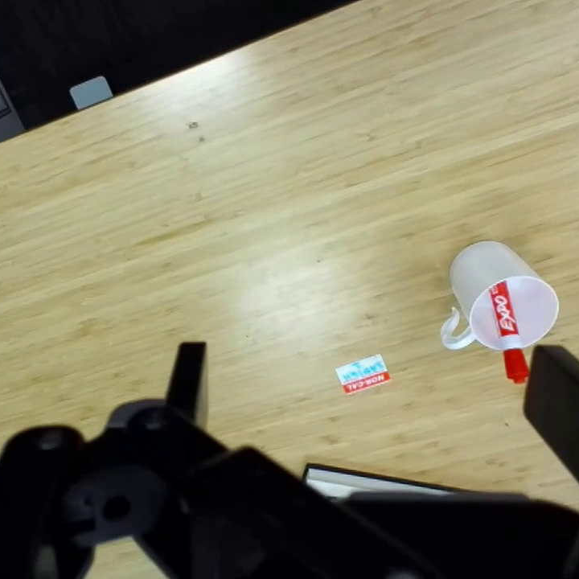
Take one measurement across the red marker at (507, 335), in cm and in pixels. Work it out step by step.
Physical size: about 8.8 cm
Endpoints: (495, 284), (520, 383)
Apparent size = sqrt((520 - 495)^2 + (383 - 284)^2) = 102 px
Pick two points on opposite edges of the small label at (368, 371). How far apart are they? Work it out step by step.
Physical size: about 5.2 cm
Endpoints: (340, 382), (386, 366)
Apparent size = sqrt((386 - 340)^2 + (382 - 366)^2) = 49 px
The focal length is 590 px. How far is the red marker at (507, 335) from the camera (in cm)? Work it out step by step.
Depth = focal length * physical size / apparent size = 590 * 8.8 / 102 = 50.9 cm
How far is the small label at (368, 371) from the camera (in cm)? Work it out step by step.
Depth = focal length * physical size / apparent size = 590 * 5.2 / 49 = 62.6 cm
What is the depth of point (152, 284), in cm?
59.8
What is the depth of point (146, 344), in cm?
63.5
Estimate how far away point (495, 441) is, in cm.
68.2
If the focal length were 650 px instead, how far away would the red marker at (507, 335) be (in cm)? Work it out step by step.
Depth = focal length * physical size / apparent size = 650 * 8.8 / 102 = 56.1 cm
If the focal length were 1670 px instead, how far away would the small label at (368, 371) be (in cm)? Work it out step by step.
Depth = focal length * physical size / apparent size = 1670 * 5.2 / 49 = 177.2 cm
